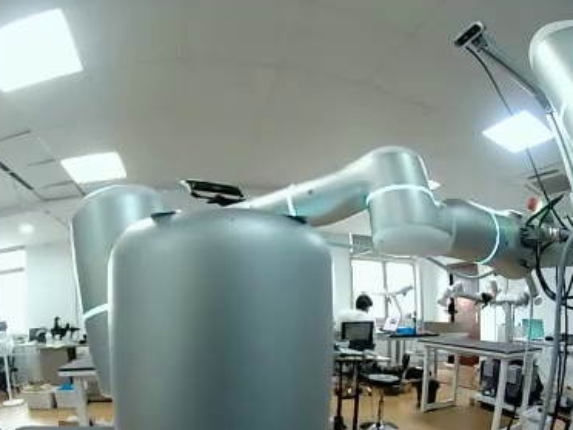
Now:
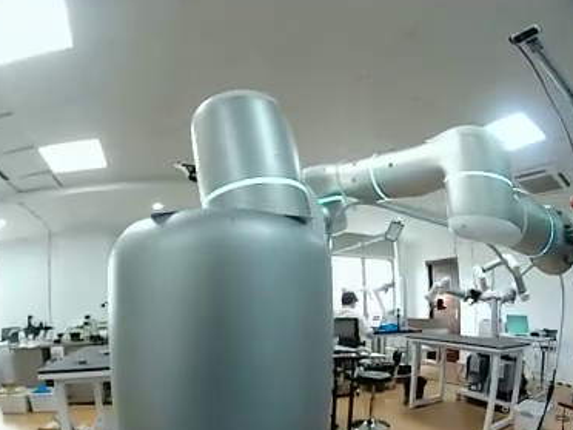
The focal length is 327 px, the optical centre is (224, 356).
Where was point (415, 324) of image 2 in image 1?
[432, 328]
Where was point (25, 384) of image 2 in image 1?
[51, 382]
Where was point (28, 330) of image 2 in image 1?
[55, 331]
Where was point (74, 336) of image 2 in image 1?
hidden
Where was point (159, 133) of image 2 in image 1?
[174, 145]
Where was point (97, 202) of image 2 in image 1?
hidden
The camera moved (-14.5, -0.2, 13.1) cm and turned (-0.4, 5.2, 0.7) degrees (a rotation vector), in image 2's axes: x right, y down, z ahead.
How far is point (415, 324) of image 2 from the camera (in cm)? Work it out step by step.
In image 1: (432, 328)
Lens distortion: too large to triangulate
Estimated depth: about 457.8 cm
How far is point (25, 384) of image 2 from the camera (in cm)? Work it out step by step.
In image 1: (51, 382)
Lens distortion: too large to triangulate
Estimated depth: about 343.2 cm
